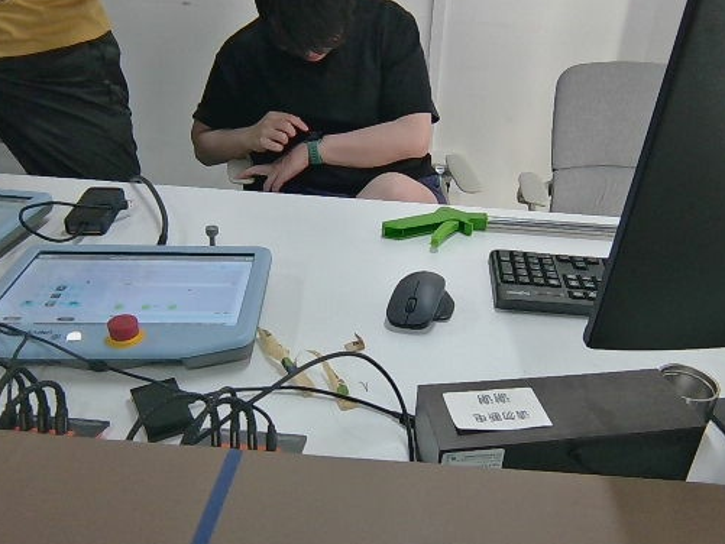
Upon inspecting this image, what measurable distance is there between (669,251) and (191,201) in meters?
0.78

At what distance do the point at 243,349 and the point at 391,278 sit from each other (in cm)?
24.9

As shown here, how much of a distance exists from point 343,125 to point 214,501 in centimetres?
114.0

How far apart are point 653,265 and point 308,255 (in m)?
0.53

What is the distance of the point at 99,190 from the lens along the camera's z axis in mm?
1038

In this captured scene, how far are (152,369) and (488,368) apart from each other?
13.60 inches

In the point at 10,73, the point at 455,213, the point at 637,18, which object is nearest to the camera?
the point at 455,213

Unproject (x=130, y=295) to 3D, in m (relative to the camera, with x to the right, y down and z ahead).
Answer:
(-0.256, 0.027, 0.757)

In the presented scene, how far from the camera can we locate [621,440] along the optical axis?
0.53 metres

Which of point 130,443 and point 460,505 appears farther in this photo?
point 130,443

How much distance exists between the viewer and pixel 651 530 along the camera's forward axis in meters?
0.40

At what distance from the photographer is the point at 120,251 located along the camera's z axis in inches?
33.10

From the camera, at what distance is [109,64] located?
4.892ft

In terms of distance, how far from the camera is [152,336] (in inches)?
27.00

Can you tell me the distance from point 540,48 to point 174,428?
6.262ft

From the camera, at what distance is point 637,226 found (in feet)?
1.46

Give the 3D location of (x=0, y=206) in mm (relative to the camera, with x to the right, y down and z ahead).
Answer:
(-500, -91, 955)

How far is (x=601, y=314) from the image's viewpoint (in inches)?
19.26

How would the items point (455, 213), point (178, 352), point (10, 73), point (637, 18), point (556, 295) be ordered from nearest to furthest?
point (178, 352) → point (556, 295) → point (455, 213) → point (10, 73) → point (637, 18)

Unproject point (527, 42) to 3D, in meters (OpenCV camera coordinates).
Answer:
(0.528, -0.734, 2.131)

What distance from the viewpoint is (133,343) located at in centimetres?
67.2

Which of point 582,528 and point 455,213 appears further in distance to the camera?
point 455,213

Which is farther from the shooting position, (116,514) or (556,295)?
(556,295)
